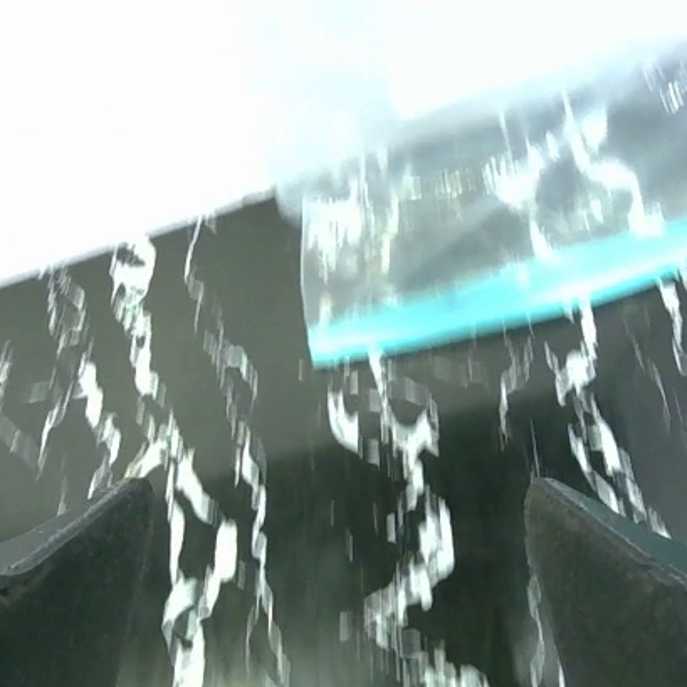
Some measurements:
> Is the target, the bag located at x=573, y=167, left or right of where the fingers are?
right
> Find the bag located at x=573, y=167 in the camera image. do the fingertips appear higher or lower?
lower
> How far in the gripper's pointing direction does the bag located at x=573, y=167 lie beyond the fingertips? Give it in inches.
9.0
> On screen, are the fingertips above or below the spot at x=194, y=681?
above
